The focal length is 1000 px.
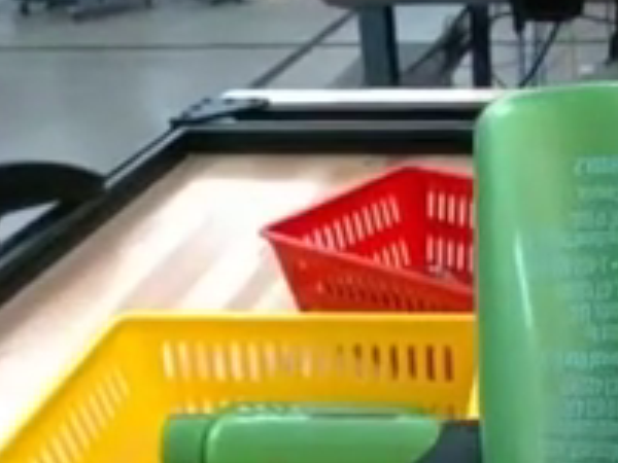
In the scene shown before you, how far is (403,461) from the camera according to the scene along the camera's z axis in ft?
1.082

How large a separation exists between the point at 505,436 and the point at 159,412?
0.356m

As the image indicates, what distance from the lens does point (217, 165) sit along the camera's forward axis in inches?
33.39

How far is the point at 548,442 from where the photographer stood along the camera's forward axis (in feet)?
0.266

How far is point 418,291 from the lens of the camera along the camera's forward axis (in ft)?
1.450

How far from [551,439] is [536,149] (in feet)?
0.084

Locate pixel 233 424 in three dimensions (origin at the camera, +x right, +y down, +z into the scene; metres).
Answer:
(-0.025, 0.068, 0.361)

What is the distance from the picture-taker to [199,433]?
1.196 feet

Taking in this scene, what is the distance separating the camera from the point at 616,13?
0.520 m

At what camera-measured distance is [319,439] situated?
1.125ft

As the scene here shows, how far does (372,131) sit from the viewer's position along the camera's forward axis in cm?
84.0

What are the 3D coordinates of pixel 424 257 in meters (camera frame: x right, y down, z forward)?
(0.068, 0.015, 0.586)

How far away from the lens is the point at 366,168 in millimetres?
797

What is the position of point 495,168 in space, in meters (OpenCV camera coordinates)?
(0.017, -0.006, 0.092)

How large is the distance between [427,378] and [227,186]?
42.3cm
